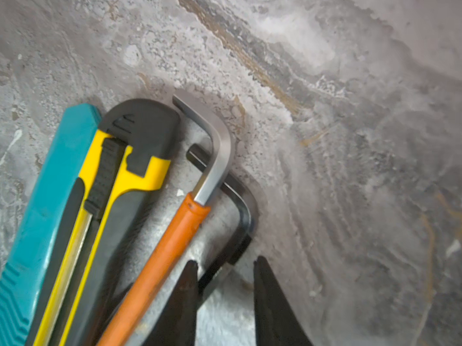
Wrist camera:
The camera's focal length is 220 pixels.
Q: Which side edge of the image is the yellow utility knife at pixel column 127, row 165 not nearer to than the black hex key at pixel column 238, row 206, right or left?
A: right
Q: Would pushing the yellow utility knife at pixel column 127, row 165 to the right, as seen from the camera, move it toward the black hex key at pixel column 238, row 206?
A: yes
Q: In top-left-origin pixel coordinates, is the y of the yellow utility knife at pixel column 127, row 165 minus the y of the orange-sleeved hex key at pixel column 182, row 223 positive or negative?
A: negative
